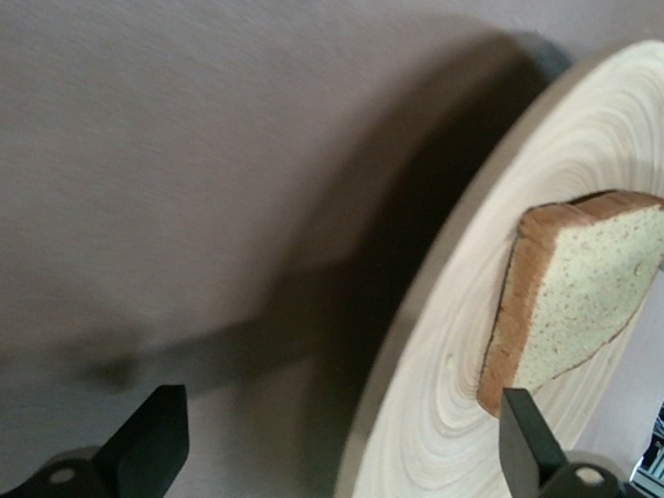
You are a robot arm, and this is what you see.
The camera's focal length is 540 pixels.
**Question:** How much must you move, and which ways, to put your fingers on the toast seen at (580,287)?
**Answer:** You'd move 10.7 cm right, 2.1 cm up and 9.2 cm forward.

